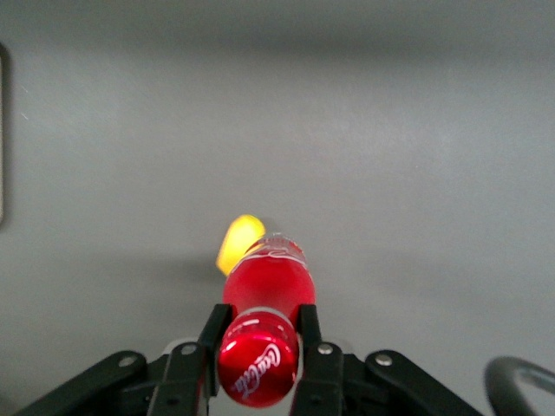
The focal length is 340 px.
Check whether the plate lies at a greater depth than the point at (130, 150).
no plate in view
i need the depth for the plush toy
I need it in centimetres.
can't see any plush toy
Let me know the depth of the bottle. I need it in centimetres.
15.0 cm
